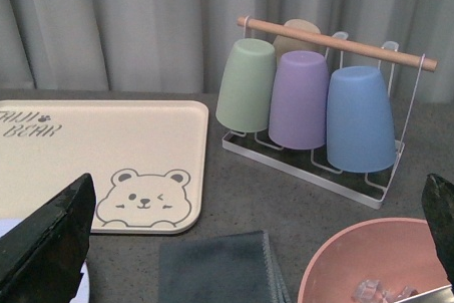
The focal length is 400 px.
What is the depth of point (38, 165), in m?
0.557
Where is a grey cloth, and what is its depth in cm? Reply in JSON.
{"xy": [217, 284], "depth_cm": 38.0}
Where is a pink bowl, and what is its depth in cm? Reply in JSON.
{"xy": [367, 274], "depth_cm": 34.6}
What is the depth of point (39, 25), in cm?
66.0
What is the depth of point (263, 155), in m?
0.552
